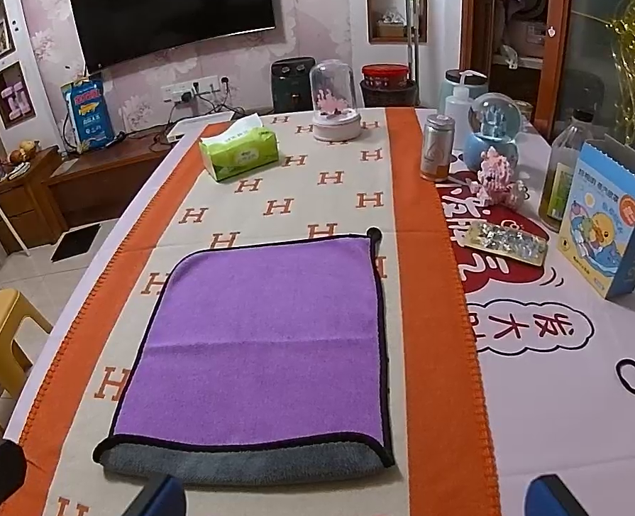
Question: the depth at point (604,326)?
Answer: That's 17.7 inches.

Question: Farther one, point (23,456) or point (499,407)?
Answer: That would be point (499,407).

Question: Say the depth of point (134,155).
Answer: The camera is 83.5 inches from point (134,155).

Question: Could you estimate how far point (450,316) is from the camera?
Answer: It's roughly 19.1 inches from the lens.

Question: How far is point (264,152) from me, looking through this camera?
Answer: Close to 32.8 inches.

